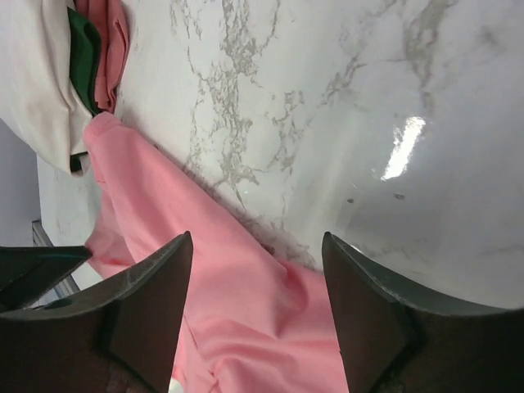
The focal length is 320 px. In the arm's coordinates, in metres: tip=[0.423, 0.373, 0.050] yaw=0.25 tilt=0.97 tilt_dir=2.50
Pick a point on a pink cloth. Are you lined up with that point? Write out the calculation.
Pink cloth: pixel (257, 332)
Where the gripper would land if lowered straight down: (298, 227)
Error right in the picture: about -0.022 m
Error up in the picture: about -0.067 m
Picture right, in the arm's axes = (cos(yaw), sin(yaw)) = (cos(0.25), sin(0.25)) = (0.969, 0.247)
Picture up, in the arm's axes = (-sin(yaw), cos(yaw)) = (-0.247, 0.969)
Move = error right * picture right + error up * picture up = -0.022 * (0.969, 0.247) + (-0.067) * (-0.247, 0.969) = (-0.005, -0.070) m
Goal = tip + move = (0.423, 0.373) + (-0.005, -0.070) = (0.418, 0.303) m
Distance to move = sqrt((-0.005)^2 + (-0.070)^2) = 0.070 m
Lined up (within 0.02 m)? 0.070 >= 0.02, so no
